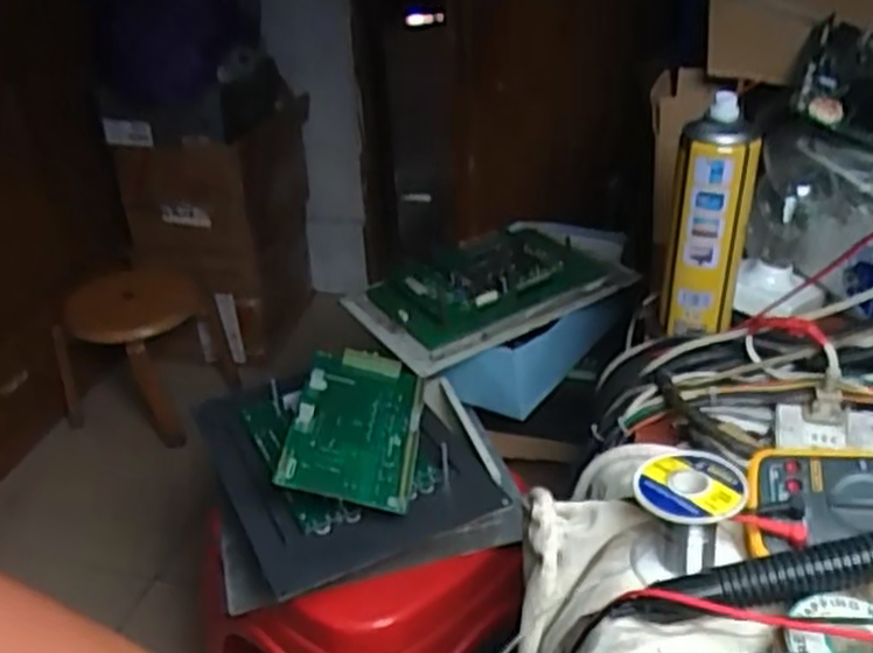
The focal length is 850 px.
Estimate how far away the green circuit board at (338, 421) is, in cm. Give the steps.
Edge pixels: (373, 352), (338, 499)
Actual size ≈ 14.6 cm
Apparent size = √((373 - 338)² + (499 - 352)²) = 151 px
Distance from the camera = focal length × actual size / apparent size = 850 × 14.6 / 151 = 82.2 cm
